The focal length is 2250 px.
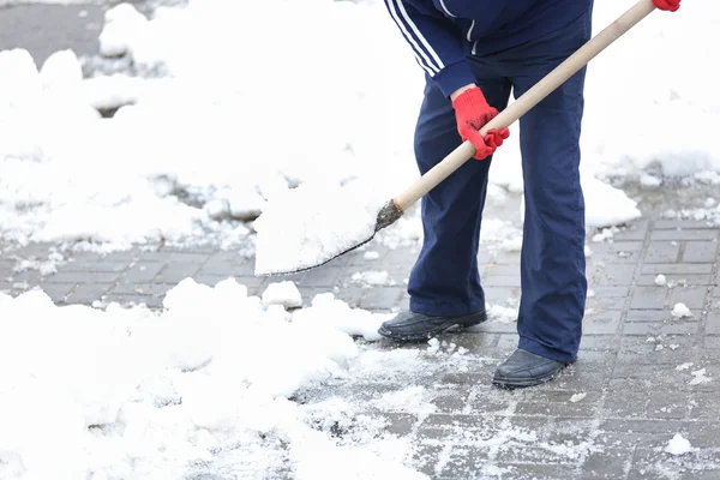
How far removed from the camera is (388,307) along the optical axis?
8914 millimetres

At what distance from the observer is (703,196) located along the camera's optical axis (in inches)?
396

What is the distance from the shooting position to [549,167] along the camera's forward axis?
24.2 ft

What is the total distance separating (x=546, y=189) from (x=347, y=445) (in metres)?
1.14

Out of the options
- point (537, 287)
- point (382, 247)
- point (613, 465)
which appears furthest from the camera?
point (382, 247)

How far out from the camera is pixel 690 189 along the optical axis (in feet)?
33.5

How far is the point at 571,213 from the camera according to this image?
7.51 metres

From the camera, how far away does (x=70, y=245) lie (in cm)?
1062

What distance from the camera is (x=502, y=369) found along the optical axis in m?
7.55

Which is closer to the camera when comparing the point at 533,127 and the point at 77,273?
the point at 533,127

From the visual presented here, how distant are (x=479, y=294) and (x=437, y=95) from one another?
0.99 m

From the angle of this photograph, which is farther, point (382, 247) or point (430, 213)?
point (382, 247)

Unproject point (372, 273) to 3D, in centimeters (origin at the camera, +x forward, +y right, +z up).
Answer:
(950, 5, -14)

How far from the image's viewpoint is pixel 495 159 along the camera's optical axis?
36.3ft

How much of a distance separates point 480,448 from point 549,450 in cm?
23

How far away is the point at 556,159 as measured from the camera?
7.37 meters

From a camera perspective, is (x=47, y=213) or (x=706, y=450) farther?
(x=47, y=213)

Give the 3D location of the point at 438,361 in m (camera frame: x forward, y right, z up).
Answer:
(8.00, 0.28, -0.43)

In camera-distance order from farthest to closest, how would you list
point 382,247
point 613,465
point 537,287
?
point 382,247
point 537,287
point 613,465

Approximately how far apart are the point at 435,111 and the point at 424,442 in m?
1.38

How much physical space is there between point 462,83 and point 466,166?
2.50 feet

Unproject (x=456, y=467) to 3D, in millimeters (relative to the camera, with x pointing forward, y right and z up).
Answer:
(6660, 285, -672)

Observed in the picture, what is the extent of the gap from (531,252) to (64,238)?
11.9 feet
